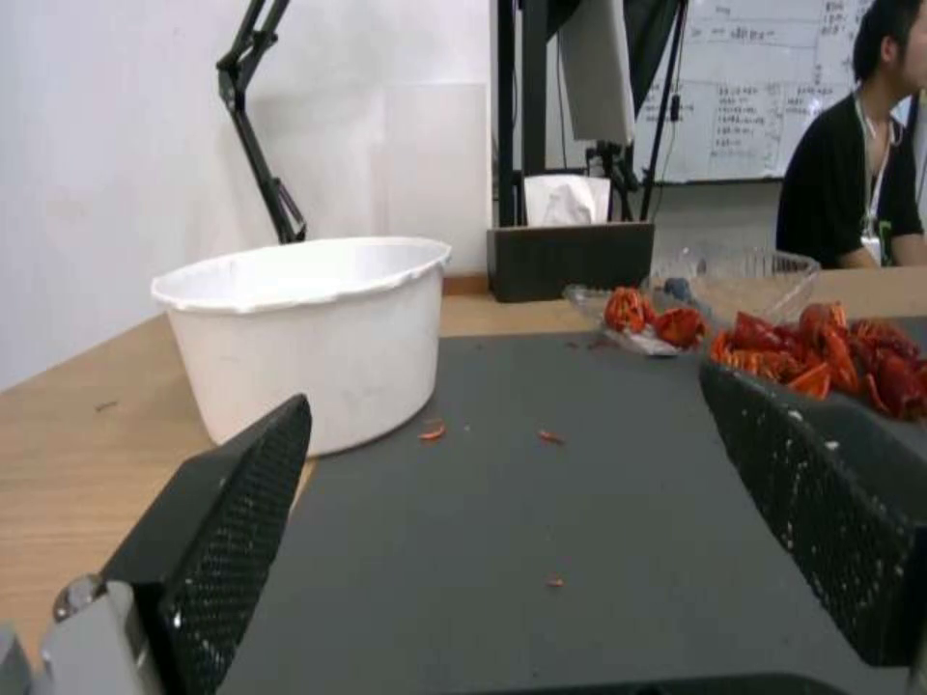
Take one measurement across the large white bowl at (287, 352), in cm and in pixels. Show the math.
Actual span ≈ 17.9 cm
Edges: (186, 367), (438, 330)
Span in pixels = √((438 − 186)² + (367 − 330)²) = 255 px
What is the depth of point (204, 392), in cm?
32.4
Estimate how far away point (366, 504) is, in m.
0.28
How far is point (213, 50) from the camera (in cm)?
70.3
